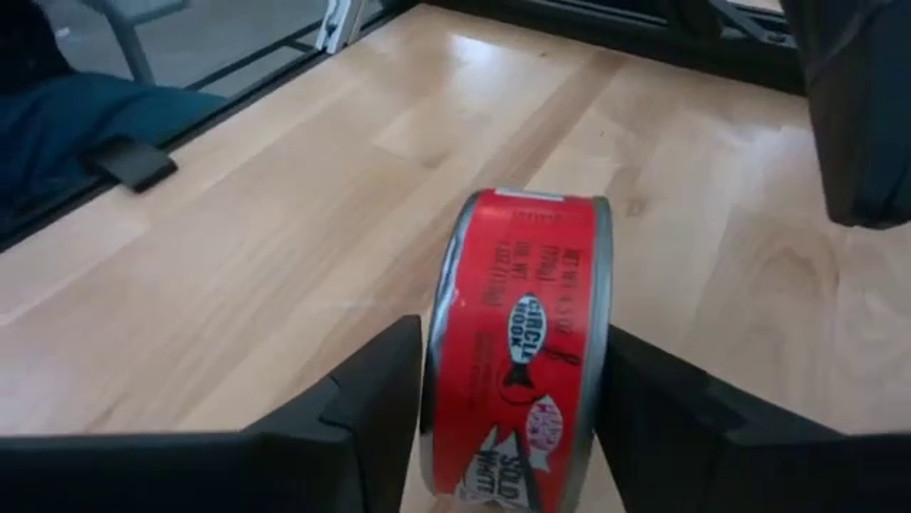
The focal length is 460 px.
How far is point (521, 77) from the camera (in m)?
0.32
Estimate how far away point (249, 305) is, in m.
0.19
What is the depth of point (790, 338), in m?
0.18
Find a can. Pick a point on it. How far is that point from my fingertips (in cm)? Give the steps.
Where the fingertips would meet: at (503, 337), depth ≈ 10.9 cm
Can: at (517, 342), depth ≈ 8.8 cm
Ahead = object depth − fingertip depth = 8.8 − 10.9 = -2.1 cm
Right of the fingertips ≈ 0.1 cm
Down from the fingertips ≈ -0.3 cm
Total distance = √(ahead² + right² + down²) = √((-2.1)² + 0.1² + (-0.3)²) = 2.1 cm
